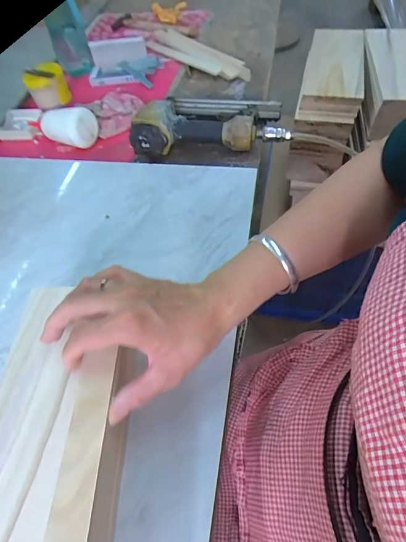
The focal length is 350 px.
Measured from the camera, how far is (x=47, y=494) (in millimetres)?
247

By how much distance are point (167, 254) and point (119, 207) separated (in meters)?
0.12

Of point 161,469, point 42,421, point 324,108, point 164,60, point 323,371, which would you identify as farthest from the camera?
point 164,60

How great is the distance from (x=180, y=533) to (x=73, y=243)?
0.35 meters

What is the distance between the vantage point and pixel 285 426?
13.12 inches

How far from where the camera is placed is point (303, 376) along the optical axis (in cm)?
36.1

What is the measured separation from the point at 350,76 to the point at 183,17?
0.55m

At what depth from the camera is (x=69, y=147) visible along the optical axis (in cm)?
63.4

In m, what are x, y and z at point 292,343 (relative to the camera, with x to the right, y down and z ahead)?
(0.117, 0.094, 0.451)

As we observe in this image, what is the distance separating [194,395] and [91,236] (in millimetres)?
262

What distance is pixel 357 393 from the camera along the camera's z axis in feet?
0.62

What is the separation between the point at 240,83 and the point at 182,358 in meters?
0.62

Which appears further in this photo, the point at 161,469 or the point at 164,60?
the point at 164,60

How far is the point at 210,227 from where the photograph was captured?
46.6cm

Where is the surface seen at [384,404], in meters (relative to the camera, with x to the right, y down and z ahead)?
(0.086, 0.063, 0.164)

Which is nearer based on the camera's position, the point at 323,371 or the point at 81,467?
the point at 81,467

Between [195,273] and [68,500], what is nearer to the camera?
[68,500]

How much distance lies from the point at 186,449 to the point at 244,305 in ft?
0.47

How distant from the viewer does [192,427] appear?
32.6 cm

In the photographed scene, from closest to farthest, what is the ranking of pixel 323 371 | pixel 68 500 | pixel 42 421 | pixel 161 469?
pixel 68 500
pixel 42 421
pixel 161 469
pixel 323 371

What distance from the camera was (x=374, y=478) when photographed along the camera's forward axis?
16.4 centimetres

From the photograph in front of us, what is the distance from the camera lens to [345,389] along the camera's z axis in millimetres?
309

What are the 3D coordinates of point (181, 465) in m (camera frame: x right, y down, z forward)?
(-0.019, 0.174, 0.309)
